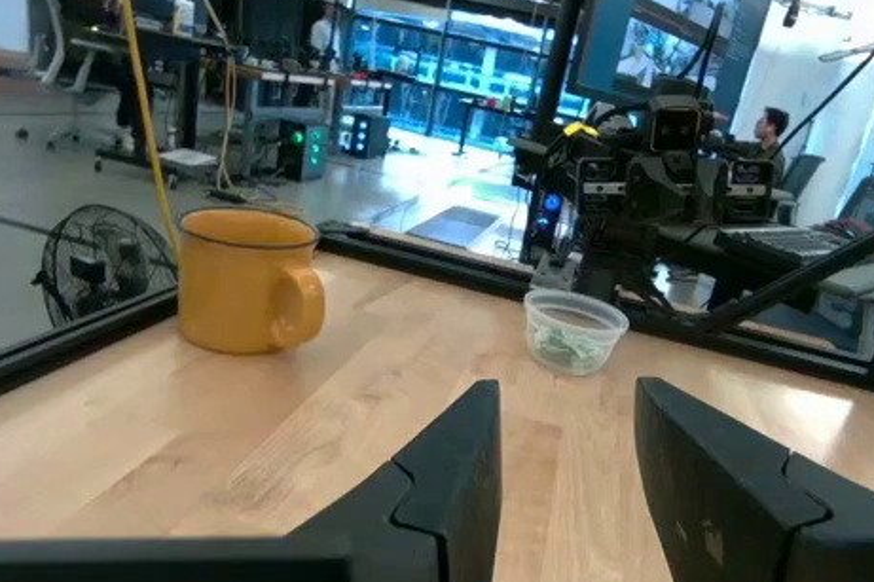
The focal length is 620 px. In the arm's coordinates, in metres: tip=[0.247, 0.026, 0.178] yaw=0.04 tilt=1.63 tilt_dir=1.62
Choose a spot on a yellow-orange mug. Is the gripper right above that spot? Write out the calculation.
Yellow-orange mug: pixel (247, 279)
Going straight down, the gripper lands: below the picture
Gap right in the picture ≈ -0.188 m
Gap up in the picture ≈ 0.351 m
Picture right, in the arm's axes = (cos(yaw), sin(yaw)) = (cos(0.04), sin(0.04)) = (0.999, 0.040)
Picture up, in the arm's axes = (-sin(yaw), cos(yaw)) = (-0.040, 0.999)
Move = gap right × picture right + gap up × picture up = -0.188 × (0.999, 0.040) + 0.351 × (-0.040, 0.999) = (-0.202, 0.343) m
Goal = tip + move = (0.247, 0.026) + (-0.202, 0.343) = (0.045, 0.369) m
Distance to move = √((-0.202)² + 0.343²) = 0.398 m
Lined up (within 0.02 m)? 0.398 ≥ 0.02, so no
